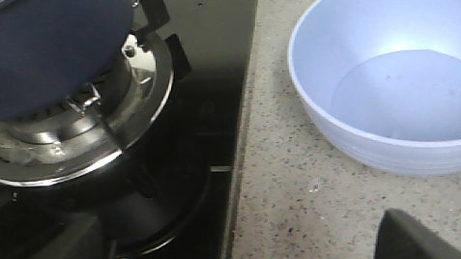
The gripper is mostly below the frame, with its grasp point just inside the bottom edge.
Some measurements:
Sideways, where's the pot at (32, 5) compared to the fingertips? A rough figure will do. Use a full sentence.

I need to move sideways to line up with the pot at (32, 5), and the move is 11 cm to the left.

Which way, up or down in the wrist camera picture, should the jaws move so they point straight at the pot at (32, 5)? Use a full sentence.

To point straight at the pot at (32, 5), the robot's hand shifts in its camera picture up.

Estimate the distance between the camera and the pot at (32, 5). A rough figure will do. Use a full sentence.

Along the camera's viewing axis, the pot at (32, 5) is 26 cm out.

